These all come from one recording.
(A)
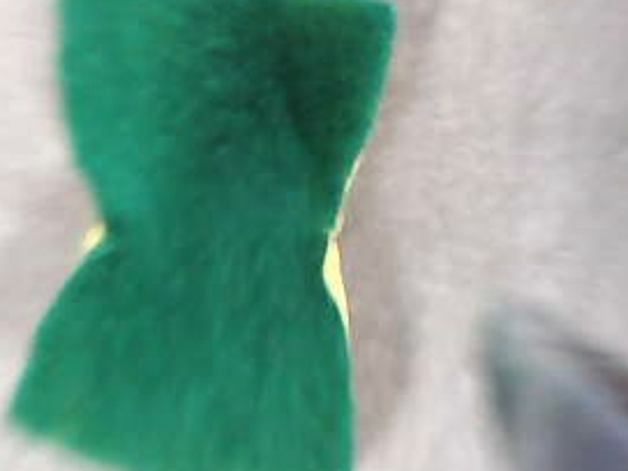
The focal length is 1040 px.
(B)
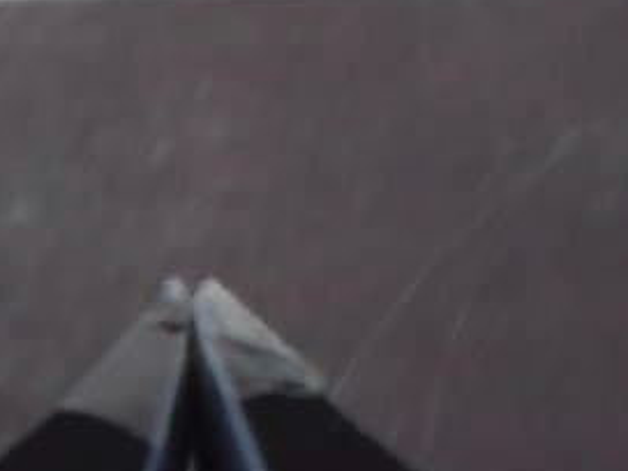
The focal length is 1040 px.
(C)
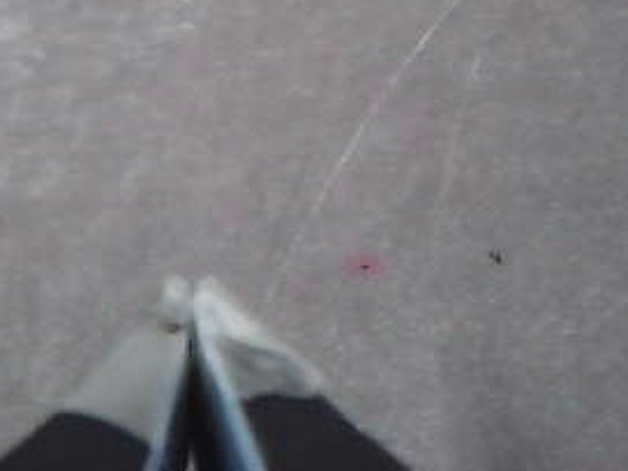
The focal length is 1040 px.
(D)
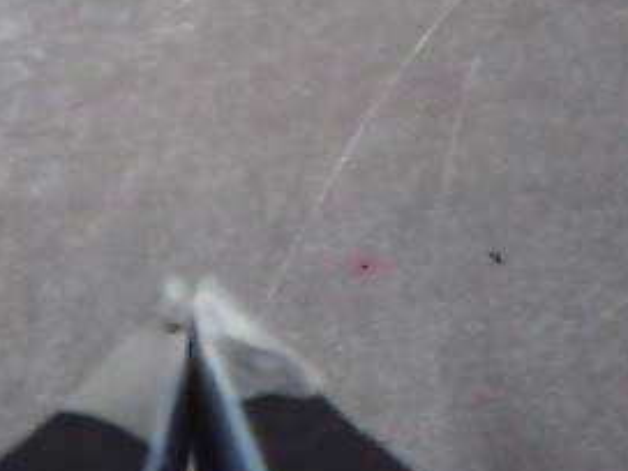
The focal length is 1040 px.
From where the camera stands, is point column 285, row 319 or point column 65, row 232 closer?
point column 285, row 319
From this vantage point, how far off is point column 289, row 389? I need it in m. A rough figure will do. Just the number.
0.10
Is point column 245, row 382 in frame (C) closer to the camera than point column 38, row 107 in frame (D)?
Yes
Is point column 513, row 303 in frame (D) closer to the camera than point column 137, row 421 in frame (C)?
No
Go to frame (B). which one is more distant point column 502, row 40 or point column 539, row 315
point column 502, row 40
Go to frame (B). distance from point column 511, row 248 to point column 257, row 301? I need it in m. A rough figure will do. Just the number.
0.11
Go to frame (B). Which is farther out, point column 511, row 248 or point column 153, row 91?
point column 153, row 91
